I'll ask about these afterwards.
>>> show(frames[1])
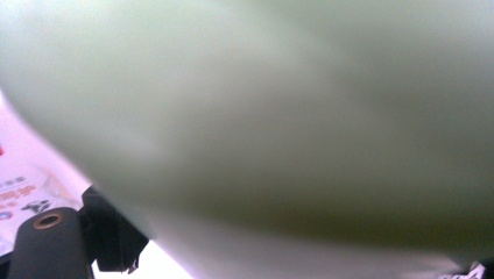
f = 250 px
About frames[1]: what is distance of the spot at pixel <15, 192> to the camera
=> 0.186 m
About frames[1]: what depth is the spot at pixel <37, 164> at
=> 0.181 m
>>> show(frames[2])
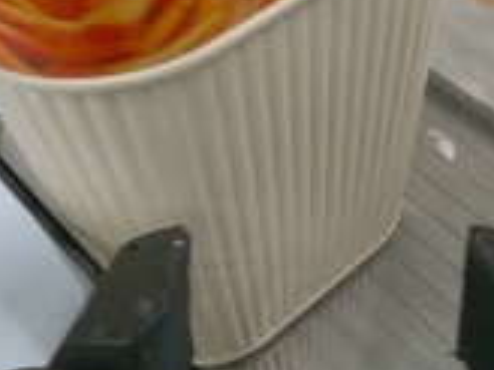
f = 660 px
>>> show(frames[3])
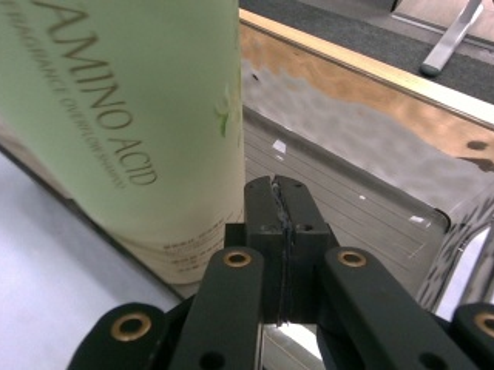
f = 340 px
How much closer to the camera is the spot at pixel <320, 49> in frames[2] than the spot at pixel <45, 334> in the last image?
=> 0.071 m
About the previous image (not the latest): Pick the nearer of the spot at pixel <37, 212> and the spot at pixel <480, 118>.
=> The spot at pixel <37, 212>
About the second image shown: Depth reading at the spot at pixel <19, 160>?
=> 0.140 m
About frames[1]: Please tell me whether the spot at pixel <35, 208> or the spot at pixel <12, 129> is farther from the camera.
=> The spot at pixel <35, 208>
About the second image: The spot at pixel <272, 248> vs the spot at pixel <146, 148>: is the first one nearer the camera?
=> No
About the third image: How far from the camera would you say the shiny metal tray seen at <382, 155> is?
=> 0.218 m
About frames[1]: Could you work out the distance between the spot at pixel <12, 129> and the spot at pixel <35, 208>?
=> 0.082 m
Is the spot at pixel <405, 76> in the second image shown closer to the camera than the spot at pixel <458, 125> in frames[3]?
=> Yes
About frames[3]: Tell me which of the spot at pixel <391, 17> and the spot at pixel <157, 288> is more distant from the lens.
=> The spot at pixel <391, 17>
